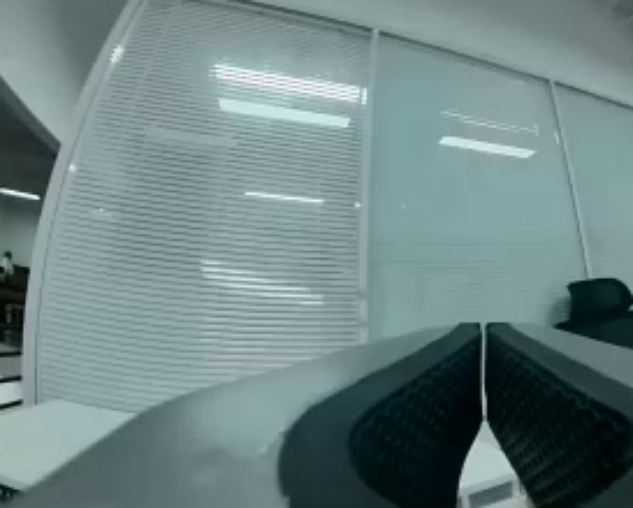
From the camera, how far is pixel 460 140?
139.5cm

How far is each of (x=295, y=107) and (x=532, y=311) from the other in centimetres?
128.6

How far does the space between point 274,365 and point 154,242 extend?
55.3 centimetres

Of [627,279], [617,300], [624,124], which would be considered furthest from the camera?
[624,124]

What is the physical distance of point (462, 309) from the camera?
1.295 meters

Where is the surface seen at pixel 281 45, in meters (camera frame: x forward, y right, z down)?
(1.404, -0.205, -0.859)

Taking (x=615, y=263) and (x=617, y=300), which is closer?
(x=617, y=300)

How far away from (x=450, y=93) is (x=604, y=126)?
1065mm

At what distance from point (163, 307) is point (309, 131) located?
0.795 meters

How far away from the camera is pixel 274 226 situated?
4.284 ft

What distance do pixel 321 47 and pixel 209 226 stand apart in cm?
86.8

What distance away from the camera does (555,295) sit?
1.324m

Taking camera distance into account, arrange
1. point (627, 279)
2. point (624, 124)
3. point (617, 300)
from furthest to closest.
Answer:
point (624, 124) → point (627, 279) → point (617, 300)

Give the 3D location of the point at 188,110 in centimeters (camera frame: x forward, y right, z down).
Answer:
(133.6, -50.8, -50.5)

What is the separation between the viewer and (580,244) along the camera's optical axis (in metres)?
1.368

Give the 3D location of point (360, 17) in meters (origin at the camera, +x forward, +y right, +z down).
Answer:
(1.417, 0.127, -1.075)

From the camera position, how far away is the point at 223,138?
1.331 meters

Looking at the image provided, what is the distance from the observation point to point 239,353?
1.240 m

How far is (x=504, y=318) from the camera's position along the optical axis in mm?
1299

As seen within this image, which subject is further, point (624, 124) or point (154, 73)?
point (624, 124)

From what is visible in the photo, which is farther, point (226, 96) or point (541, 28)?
point (541, 28)

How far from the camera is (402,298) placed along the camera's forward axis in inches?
50.76

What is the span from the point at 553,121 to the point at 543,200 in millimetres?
498
